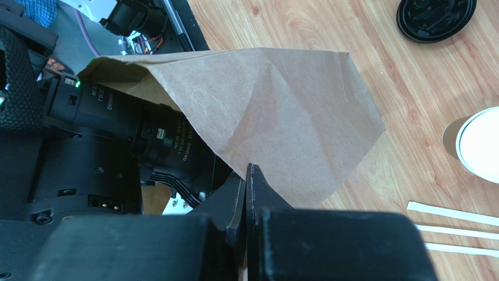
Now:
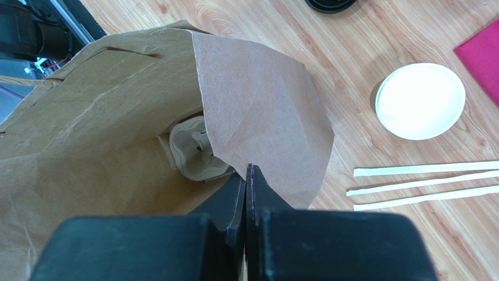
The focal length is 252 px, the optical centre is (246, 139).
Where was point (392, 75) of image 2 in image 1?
[481, 113]
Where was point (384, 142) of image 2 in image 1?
[448, 181]
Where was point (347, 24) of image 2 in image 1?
[435, 57]
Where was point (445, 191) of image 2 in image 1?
out of view
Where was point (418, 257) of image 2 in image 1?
on the gripper
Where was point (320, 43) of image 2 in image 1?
[401, 70]
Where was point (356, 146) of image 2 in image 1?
[416, 178]
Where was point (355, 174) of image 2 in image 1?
[409, 207]
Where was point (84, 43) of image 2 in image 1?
[175, 28]
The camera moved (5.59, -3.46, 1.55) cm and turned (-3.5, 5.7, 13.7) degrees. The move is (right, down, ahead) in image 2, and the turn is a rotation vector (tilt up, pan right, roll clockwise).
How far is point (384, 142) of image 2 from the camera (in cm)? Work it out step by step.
Same point in image 1: (448, 181)
Lens distortion: small
Corrected for the turn = (448, 181) rotated by (3.5, -5.7, -13.7) degrees = (412, 121)
Shift in x = 412 - 384 = 28 px
Pixels from centre = 412 - 246 = 166 px
Depth = (focal length × move right - pixels from centre × move ahead) / shift = (252 × 5.59 - 166 × 1.55) / 28 = (1408.68 - 257.3) / 28 = 1151.38 / 28 = 41.1 cm
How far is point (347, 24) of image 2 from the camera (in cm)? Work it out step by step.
Same point in image 1: (435, 57)
Lens distortion: small
Corrected for the turn = (435, 57) rotated by (3.5, -5.7, -13.7) degrees = (378, 7)
Shift in x = 378 - 347 = 31 px
Pixels from centre = 378 - 246 = 132 px
Depth = (focal length × move right - pixels from centre × move ahead) / shift = (252 × 5.59 - 132 × 1.55) / 31 = (1408.68 - 204.6) / 31 = 1204.08 / 31 = 38.8 cm
